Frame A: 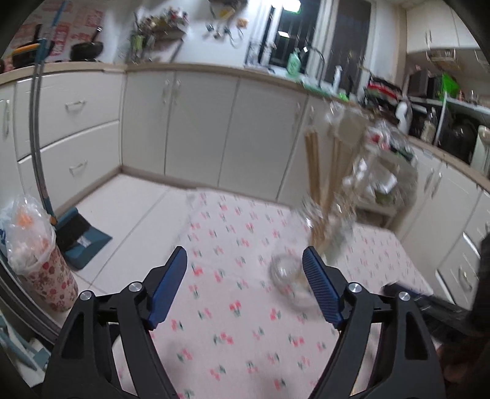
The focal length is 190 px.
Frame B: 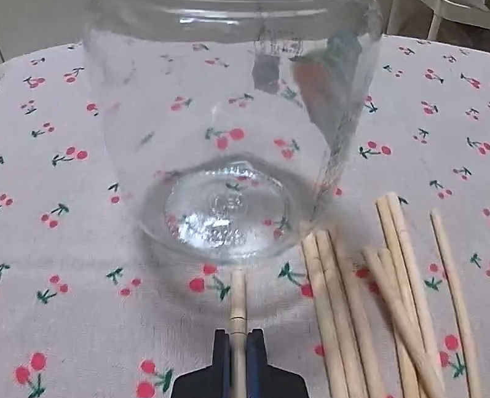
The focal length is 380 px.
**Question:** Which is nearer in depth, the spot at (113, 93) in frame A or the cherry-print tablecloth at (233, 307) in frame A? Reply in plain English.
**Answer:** Of the spot at (113, 93) in frame A and the cherry-print tablecloth at (233, 307) in frame A, the camera is closer to the cherry-print tablecloth at (233, 307) in frame A.

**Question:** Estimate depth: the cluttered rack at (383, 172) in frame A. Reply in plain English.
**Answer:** The camera is separated from the cluttered rack at (383, 172) in frame A by 0.758 meters.

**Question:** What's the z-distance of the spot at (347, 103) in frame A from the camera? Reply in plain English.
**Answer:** The spot at (347, 103) in frame A sits 0.831 meters from the camera.

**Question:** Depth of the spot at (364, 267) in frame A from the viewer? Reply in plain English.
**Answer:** From the lens, the spot at (364, 267) in frame A is about 0.287 meters away.

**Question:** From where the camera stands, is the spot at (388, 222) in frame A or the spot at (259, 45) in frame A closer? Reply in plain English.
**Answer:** Between the spot at (388, 222) in frame A and the spot at (259, 45) in frame A, the lens is nearest to the spot at (388, 222) in frame A.

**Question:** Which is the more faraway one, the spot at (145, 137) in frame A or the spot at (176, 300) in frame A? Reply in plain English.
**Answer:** Of the spot at (145, 137) in frame A and the spot at (176, 300) in frame A, the more remote from the camera is the spot at (145, 137) in frame A.

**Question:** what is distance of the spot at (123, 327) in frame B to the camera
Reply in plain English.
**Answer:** Seen from the camera, the spot at (123, 327) in frame B lies at a depth of 0.128 meters.

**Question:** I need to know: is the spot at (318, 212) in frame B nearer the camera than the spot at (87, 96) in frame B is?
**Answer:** yep

